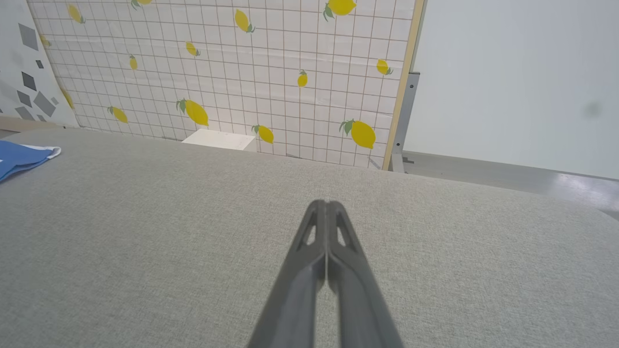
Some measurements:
In this picture, how far from the camera is point x=141, y=167? Roughly is fine. Use a full sentence.
Answer:
Along the camera's viewing axis, point x=141, y=167 is 416 mm out.
In this picture, how far from the camera is point x=461, y=59? Roughly is fine. Use a full sentence.
Answer:
Along the camera's viewing axis, point x=461, y=59 is 880 mm out.
In this picture, how far from the camera is point x=572, y=138? Roughly is fine. Use a full sentence.
Answer:
Along the camera's viewing axis, point x=572, y=138 is 918 mm out.
In this picture, how far from the camera is point x=103, y=163? Roughly is fine. Use a full sentence.
Answer:
Along the camera's viewing axis, point x=103, y=163 is 421 mm out.
In this picture, how far from the camera is point x=60, y=25? Roughly is fine. Use a full sentence.
Answer:
Along the camera's viewing axis, point x=60, y=25 is 956 mm out.
